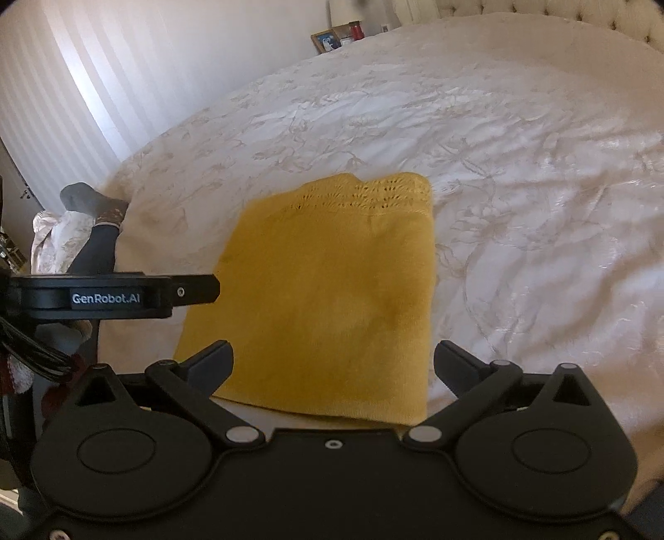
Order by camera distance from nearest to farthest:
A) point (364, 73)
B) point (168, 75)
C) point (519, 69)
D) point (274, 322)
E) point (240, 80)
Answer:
point (274, 322)
point (519, 69)
point (364, 73)
point (168, 75)
point (240, 80)

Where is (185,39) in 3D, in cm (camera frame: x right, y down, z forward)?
(-75.7, -117.3, 102.9)

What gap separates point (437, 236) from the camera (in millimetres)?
258

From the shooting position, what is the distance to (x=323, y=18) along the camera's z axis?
1341mm

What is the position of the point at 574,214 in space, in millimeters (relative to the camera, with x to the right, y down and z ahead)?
(226, -61, 229)

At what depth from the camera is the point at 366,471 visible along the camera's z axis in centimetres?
4.8

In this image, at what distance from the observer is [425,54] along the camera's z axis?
699mm

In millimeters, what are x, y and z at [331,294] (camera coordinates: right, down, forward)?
(-7, 13, 254)

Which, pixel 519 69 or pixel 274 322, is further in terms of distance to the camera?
pixel 519 69

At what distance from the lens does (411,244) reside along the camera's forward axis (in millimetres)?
260

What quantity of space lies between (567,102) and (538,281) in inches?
17.29

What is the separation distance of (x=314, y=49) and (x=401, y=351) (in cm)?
188.9

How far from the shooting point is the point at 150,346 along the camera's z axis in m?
0.273

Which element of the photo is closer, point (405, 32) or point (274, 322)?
point (274, 322)

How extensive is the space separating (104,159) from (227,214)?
4.420 ft

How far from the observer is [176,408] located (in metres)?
0.067

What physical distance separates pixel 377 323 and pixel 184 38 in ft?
5.414

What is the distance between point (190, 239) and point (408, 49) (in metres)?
0.887

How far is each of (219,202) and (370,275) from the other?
0.284 meters

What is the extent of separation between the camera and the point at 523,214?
24.6 cm

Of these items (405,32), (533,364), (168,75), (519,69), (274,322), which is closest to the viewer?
(533,364)

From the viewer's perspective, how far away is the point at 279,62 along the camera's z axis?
1387mm

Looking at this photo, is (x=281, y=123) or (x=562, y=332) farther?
(x=281, y=123)
